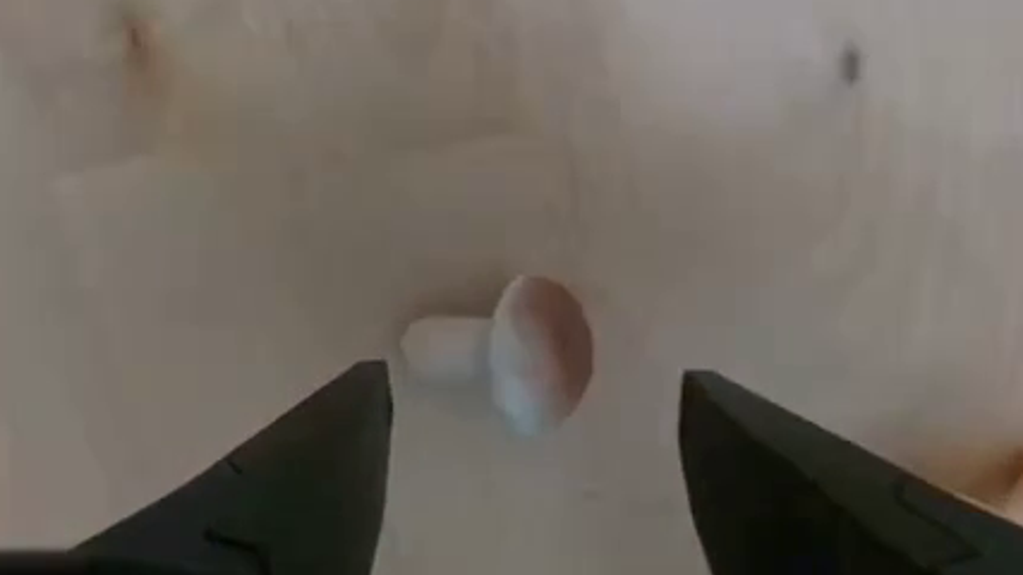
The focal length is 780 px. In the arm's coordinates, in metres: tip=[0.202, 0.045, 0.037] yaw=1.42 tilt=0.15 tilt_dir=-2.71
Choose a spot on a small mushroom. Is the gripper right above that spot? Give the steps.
Small mushroom: pixel (528, 346)
Where the gripper would land: (543, 339)
Error right in the picture ~ -0.003 m
Error up in the picture ~ -0.001 m
Picture right, in the arm's axes = (cos(yaw), sin(yaw)) = (cos(1.42), sin(1.42)) = (0.150, 0.989)
Picture up, in the arm's axes = (-sin(yaw), cos(yaw)) = (-0.989, 0.150)
Move = error right * picture right + error up * picture up = -0.003 * (0.150, 0.989) + (-0.001) * (-0.989, 0.150) = (0.001, -0.003) m
Target = tip + move = (0.202, 0.045) + (0.001, -0.003) = (0.203, 0.042) m
Length of the move = sqrt(0.001**2 + (-0.003)**2) = 0.003 m
Lined up (within 0.02 m)? 0.003 < 0.02, so yes
